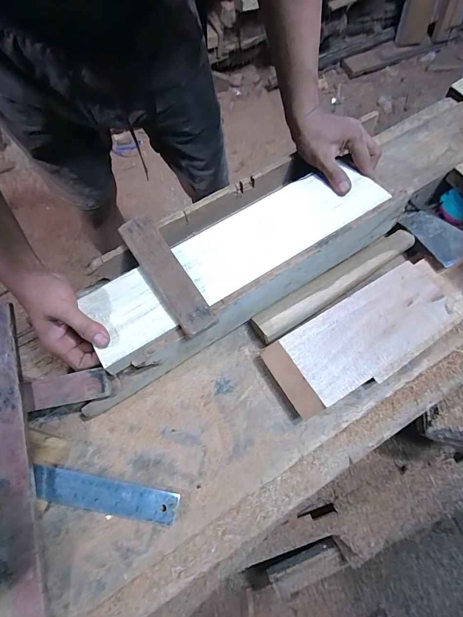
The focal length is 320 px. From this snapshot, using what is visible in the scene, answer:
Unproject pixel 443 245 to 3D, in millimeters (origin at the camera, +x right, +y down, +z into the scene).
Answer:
(326, -96, 511)

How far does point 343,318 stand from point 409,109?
63.34 inches

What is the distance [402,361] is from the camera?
1.452 ft

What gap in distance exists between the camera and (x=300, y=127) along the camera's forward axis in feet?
1.560

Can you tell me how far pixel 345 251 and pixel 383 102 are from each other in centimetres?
146.5

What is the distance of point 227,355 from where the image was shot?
47.0 cm

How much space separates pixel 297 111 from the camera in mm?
471

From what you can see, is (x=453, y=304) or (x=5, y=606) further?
(x=453, y=304)

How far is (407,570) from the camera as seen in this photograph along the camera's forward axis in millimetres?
1070

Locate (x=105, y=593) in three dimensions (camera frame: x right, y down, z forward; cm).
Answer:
(-14.7, 33.3, 35.3)

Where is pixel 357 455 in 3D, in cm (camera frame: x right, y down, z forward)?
(17.7, 20.7, 44.6)

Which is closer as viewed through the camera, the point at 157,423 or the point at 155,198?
the point at 157,423

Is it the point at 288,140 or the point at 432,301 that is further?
the point at 288,140

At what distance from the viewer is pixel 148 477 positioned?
0.403 metres

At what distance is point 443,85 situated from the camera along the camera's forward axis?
159.4 centimetres

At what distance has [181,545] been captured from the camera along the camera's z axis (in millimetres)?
381

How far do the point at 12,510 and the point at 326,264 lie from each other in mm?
510

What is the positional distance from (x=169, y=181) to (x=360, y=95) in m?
1.028

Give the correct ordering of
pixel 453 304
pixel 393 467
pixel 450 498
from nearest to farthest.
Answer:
pixel 453 304
pixel 393 467
pixel 450 498

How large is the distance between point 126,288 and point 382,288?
35.6 cm

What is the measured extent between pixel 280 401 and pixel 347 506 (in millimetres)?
550

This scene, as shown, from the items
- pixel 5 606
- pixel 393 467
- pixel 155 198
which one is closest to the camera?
pixel 5 606

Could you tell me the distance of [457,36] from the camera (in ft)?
5.700
